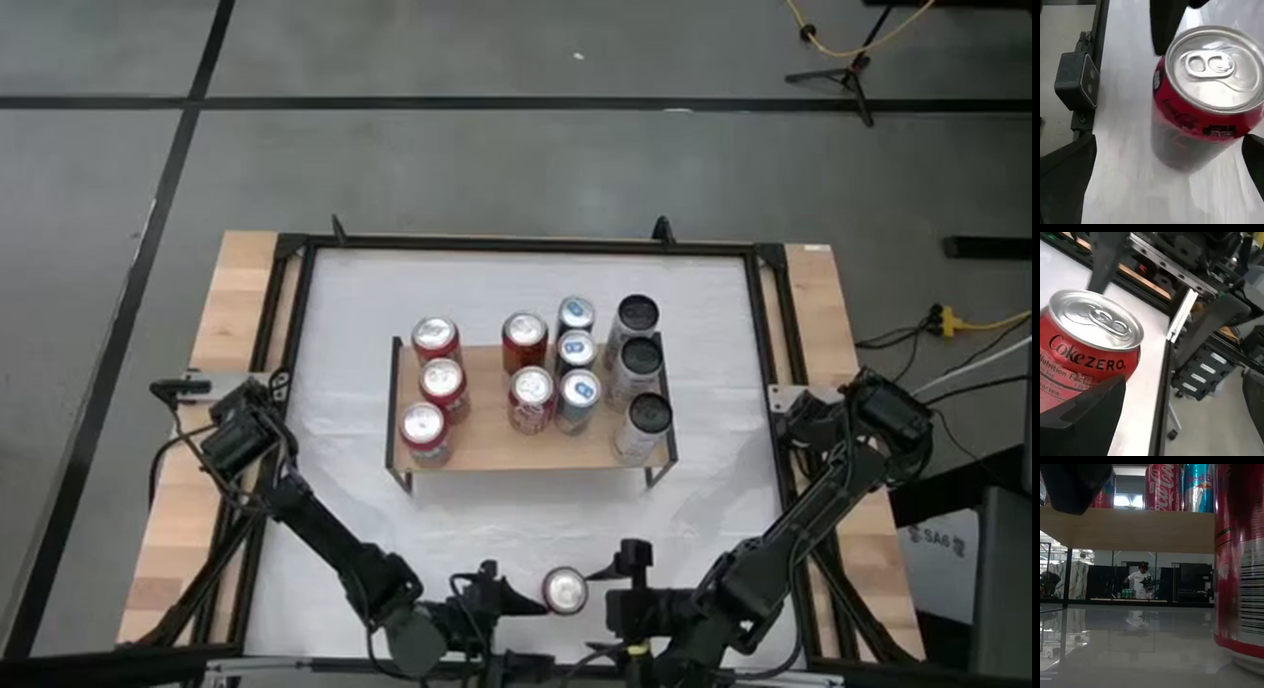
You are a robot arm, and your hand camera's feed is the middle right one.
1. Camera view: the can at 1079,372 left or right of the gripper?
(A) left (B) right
A
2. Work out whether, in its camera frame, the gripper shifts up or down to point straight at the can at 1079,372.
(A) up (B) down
A
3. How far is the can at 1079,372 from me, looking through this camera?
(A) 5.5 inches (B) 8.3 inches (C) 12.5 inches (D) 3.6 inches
D
